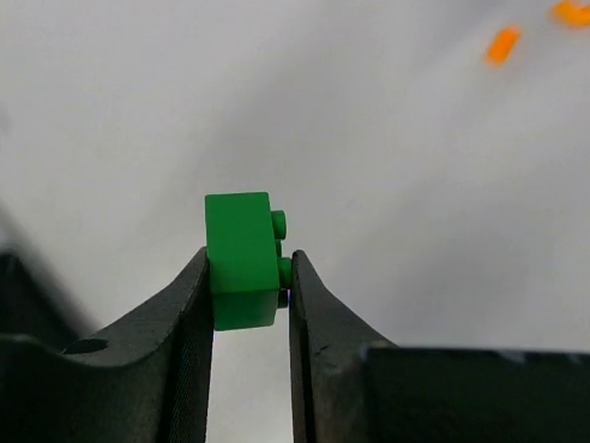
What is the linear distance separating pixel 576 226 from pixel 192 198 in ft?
1.090

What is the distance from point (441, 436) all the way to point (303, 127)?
40.8 cm

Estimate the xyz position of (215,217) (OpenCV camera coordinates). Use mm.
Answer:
(-23, -1, 137)

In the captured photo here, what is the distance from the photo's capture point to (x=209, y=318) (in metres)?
0.123

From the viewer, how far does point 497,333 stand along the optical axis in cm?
39.5

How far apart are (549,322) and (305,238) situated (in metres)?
0.212

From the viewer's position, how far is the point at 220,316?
13.7cm

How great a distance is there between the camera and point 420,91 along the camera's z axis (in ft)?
1.412

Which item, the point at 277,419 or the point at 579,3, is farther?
the point at 579,3

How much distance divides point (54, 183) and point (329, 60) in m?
0.281

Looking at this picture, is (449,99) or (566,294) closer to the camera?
(566,294)

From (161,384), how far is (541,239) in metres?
0.406

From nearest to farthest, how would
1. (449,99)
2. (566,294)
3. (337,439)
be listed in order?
(337,439)
(566,294)
(449,99)

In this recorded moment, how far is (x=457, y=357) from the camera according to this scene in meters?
0.035

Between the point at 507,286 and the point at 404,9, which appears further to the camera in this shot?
the point at 404,9

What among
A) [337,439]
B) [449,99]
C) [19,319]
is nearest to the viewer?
[337,439]

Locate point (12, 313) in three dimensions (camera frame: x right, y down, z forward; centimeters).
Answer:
(-22.7, 7.4, 36.7)

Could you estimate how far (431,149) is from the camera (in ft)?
1.382

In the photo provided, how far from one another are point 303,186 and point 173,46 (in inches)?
7.47

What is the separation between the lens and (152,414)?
0.068 m

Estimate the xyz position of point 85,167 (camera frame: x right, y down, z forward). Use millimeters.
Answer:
(-195, -50, 426)

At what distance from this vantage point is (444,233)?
409 mm

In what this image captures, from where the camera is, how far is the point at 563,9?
17.34 inches
